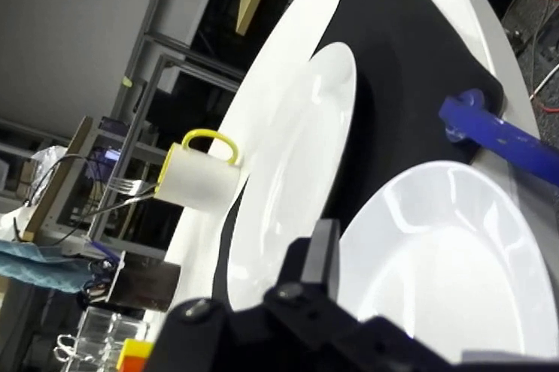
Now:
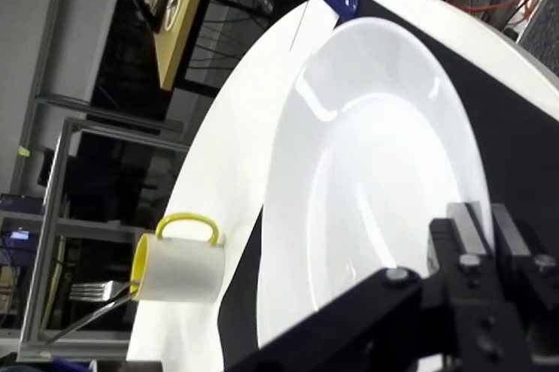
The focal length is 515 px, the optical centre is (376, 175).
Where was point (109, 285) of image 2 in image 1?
[138, 183]
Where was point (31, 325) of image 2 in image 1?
[98, 226]
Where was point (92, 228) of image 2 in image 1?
hidden
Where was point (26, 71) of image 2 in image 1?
[140, 8]
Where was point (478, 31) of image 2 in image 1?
out of view
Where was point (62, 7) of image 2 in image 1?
out of view
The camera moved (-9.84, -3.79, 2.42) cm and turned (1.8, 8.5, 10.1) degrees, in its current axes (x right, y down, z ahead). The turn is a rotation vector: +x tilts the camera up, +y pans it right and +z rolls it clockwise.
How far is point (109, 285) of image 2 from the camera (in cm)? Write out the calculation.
In image 1: (138, 183)
Lens distortion: small
Corrected for the turn = (138, 183) rotated by (-1.8, -8.5, -10.1) degrees = (45, 253)
Parallax in x = 45 − 109 = -64 px
Pixels from centre = 45 − 376 = -331 px
Depth = (focal length × move right − pixels from centre × move ahead) / parallax = (515 × (-9.84) − (-331) × 2.42) / (-64) = (-5067.6 − (-801.02)) / (-64) = -4266.58 / (-64) = 66.7 cm
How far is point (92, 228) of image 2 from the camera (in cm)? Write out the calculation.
In image 1: hidden, so can't triangulate
Depth by eye ≈ 273.1 cm
